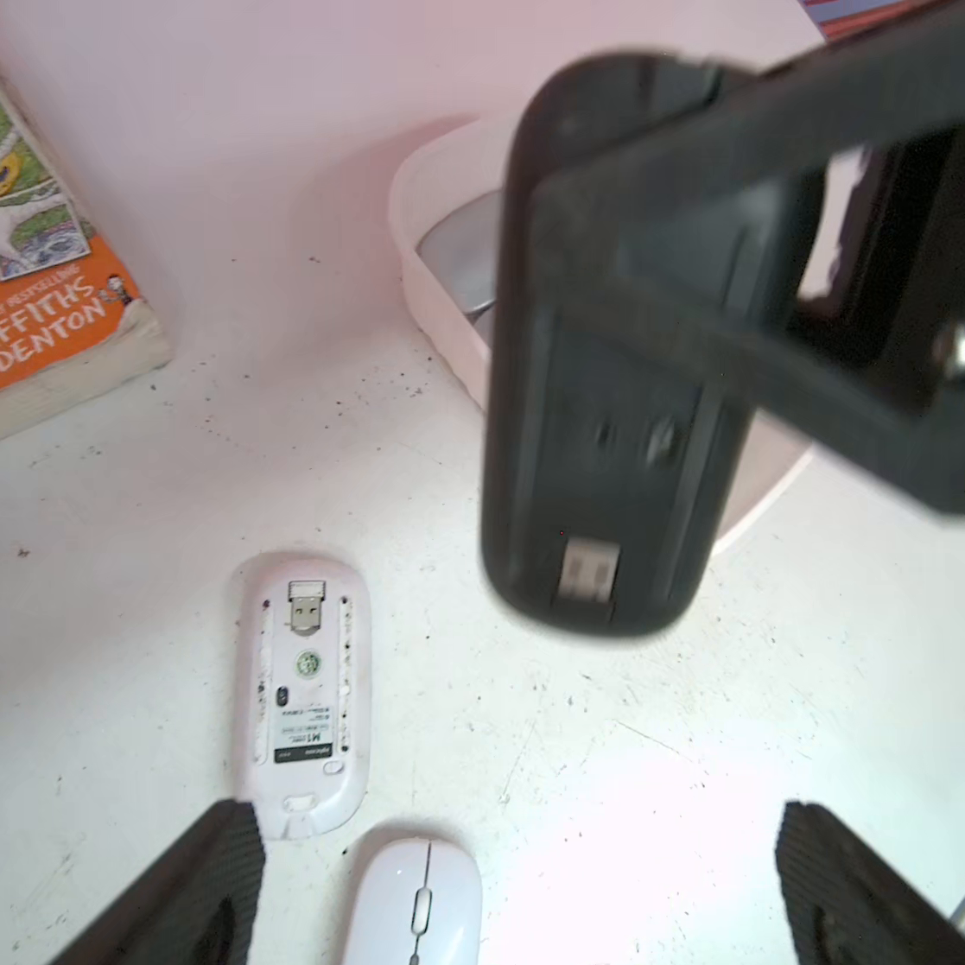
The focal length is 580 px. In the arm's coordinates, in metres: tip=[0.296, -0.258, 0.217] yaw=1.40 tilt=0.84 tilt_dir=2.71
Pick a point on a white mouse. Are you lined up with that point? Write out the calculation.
White mouse: at (417, 912)
Spot straight below the gripper: (422, 761)
Error right in the picture ≈ -0.001 m
Error up in the picture ≈ -0.055 m
Picture right, in the arm's axes = (cos(yaw), sin(yaw)) = (cos(1.40), sin(1.40)) = (0.170, 0.985)
Picture up, in the arm's axes = (-sin(yaw), cos(yaw)) = (-0.985, 0.170)
Move = error right × picture right + error up × picture up = -0.001 × (0.170, 0.985) + (-0.055) × (-0.985, 0.170) = (0.054, -0.010) m
Goal = tip + move = (0.296, -0.258) + (0.054, -0.010) = (0.350, -0.268) m
Distance to move = √(0.054² + (-0.010)²) = 0.055 m
Lined up (within 0.02 m)? 0.055 ≥ 0.02, so no
